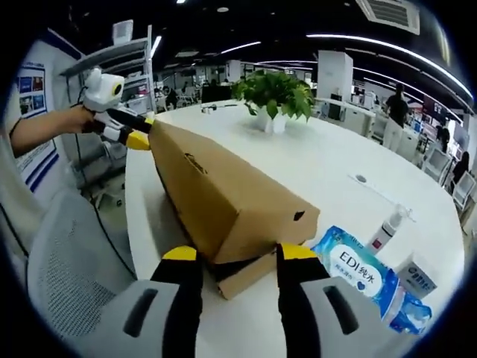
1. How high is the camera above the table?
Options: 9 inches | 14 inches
9 inches
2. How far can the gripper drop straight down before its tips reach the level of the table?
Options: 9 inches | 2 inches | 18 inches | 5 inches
5 inches
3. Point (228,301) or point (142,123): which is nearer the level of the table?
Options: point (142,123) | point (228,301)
point (228,301)
